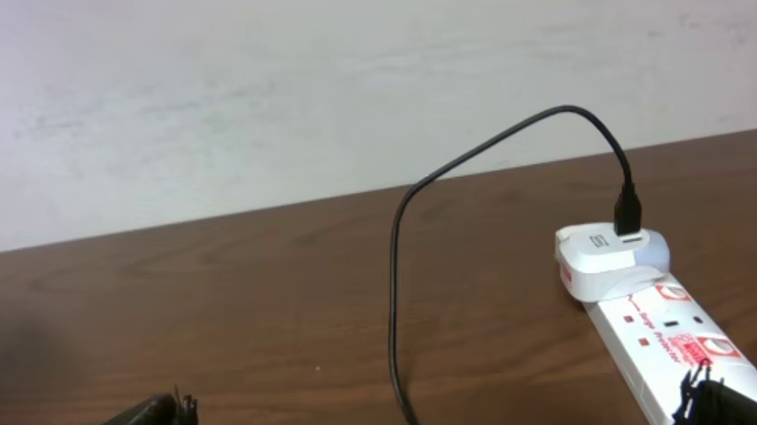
the white adapter at column 610, row 264 width estimate (centimeters): 7.6
